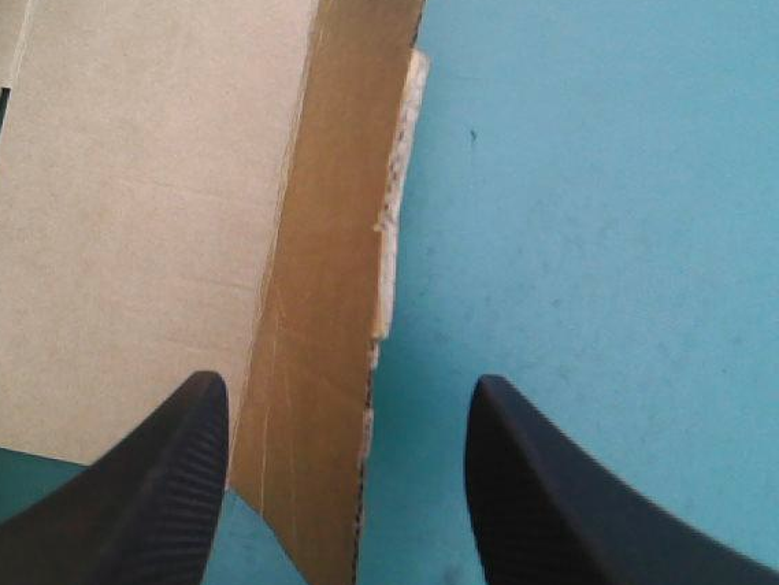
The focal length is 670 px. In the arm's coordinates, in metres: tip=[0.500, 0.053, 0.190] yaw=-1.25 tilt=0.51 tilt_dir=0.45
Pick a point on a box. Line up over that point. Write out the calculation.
Box: pixel (136, 221)
Spot straight below the gripper: (350, 413)
Error right in the image ≈ -0.080 m
Error up in the image ≈ 0.054 m
Image right, in the arm's axes = (cos(yaw), sin(yaw)) = (cos(-1.25), sin(-1.25)) = (0.315, -0.949)
Image up, in the arm's axes = (-sin(yaw), cos(yaw)) = (0.949, 0.315)
Move = error right · image right + error up · image up = -0.080 · (0.315, -0.949) + 0.054 · (0.949, 0.315) = (0.026, 0.093) m
New position = tip + move = (0.500, 0.053) + (0.026, 0.093) = (0.526, 0.146) m
Distance to move = √(0.026² + 0.093²) = 0.097 m
Lined up already (within 0.02 m)? 0.097 ≥ 0.02, so no
